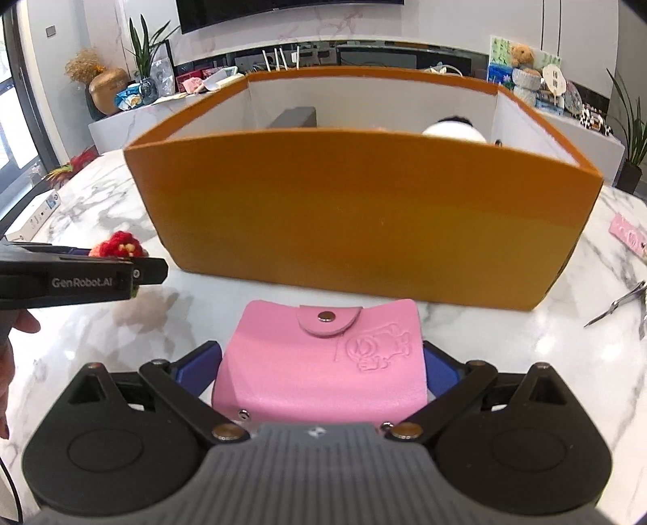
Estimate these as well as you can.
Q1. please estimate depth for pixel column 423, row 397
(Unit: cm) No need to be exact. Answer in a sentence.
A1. The depth is 10 cm.

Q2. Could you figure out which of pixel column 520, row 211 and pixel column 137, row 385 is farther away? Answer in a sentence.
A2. I'd go with pixel column 520, row 211.

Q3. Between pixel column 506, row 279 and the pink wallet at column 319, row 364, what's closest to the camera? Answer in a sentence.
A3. I'd say the pink wallet at column 319, row 364.

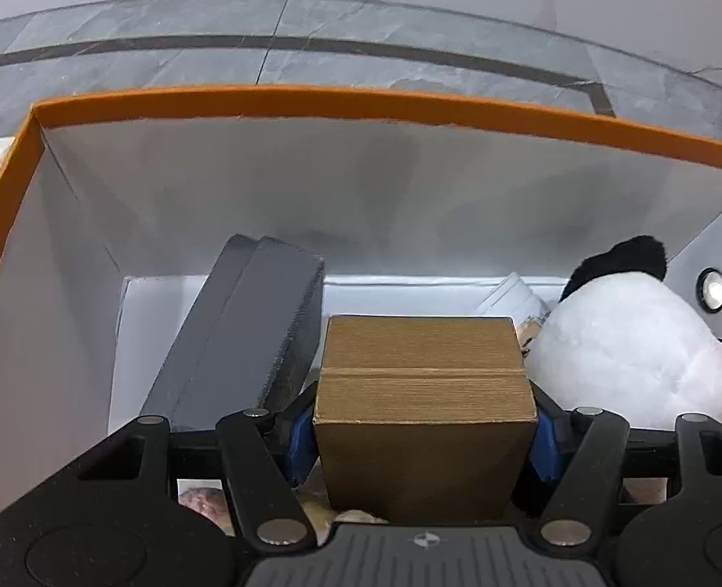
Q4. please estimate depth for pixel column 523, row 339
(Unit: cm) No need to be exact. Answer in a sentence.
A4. The depth is 19 cm.

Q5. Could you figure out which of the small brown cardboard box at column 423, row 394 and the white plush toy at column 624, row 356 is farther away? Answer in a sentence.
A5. I'd go with the white plush toy.

